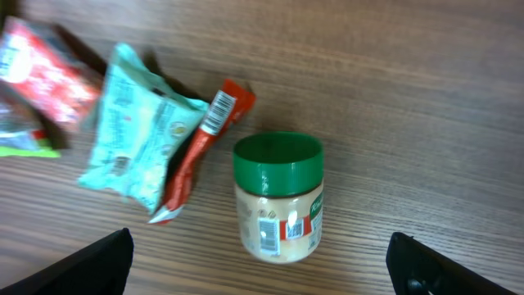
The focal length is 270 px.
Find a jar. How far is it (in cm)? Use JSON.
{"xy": [277, 156], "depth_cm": 17.1}
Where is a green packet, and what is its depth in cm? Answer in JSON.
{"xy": [150, 117], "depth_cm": 18.8}
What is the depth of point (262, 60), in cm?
20.5
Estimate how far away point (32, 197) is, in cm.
27.1
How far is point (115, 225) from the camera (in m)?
0.277
